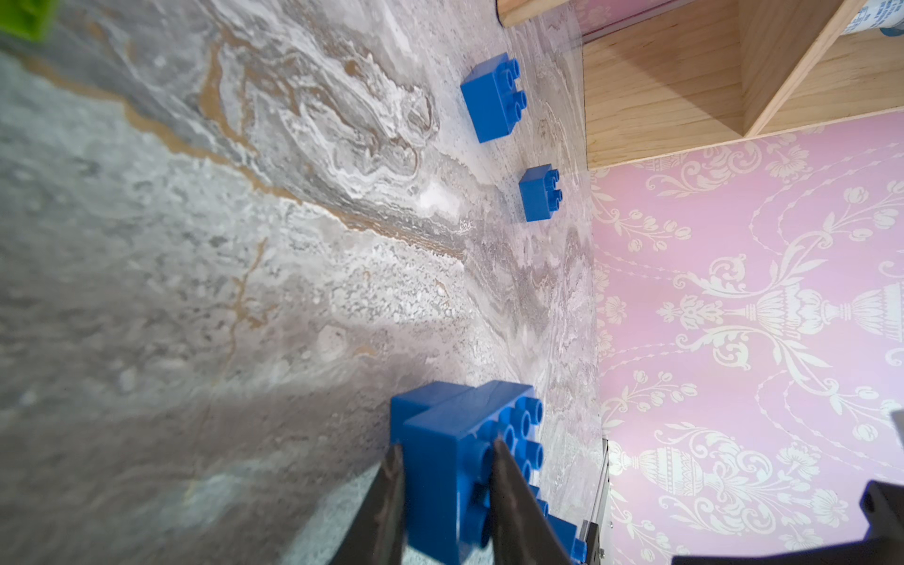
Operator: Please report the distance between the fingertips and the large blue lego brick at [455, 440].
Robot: 17mm
